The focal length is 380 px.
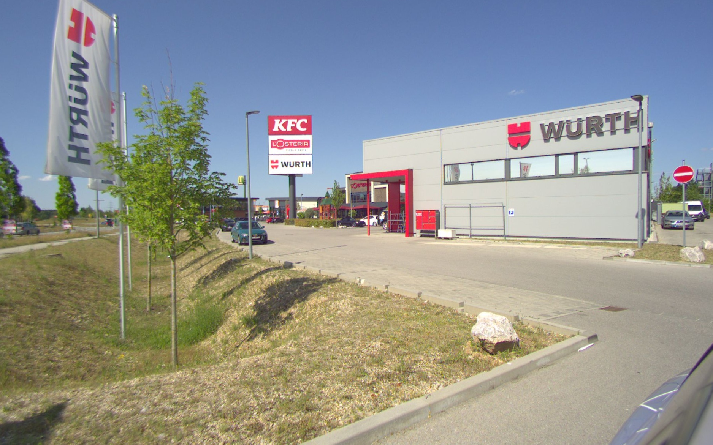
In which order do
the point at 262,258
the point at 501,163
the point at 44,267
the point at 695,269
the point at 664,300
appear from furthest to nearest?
the point at 501,163
the point at 262,258
the point at 44,267
the point at 695,269
the point at 664,300

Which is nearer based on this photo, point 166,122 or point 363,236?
point 166,122

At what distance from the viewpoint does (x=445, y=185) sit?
23781 millimetres

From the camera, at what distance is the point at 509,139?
69.8 ft

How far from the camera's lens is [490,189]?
2209cm

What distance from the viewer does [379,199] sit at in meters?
69.9

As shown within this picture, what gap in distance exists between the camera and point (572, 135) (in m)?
19.4

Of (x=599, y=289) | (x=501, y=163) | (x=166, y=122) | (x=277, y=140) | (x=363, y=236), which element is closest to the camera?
(x=166, y=122)

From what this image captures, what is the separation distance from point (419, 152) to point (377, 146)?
136 inches

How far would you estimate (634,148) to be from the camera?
1802 centimetres

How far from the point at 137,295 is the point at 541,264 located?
14724 mm

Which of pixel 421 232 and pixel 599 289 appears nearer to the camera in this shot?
pixel 599 289

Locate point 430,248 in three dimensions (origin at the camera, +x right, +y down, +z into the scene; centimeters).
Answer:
(336, 116, 1727)

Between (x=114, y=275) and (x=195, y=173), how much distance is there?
41.2 feet

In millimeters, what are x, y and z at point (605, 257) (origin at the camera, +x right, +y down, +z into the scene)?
(8378, 1121, 12867)

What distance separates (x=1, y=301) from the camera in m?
7.67

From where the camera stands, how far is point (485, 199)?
878 inches

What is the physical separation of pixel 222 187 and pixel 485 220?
59.4 ft

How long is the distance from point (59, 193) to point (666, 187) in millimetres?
73175

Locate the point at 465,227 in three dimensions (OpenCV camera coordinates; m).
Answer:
(6.60, 0.29, 23.12)

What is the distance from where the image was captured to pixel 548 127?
20074 millimetres

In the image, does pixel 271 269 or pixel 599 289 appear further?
pixel 271 269

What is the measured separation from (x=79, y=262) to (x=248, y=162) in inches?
313
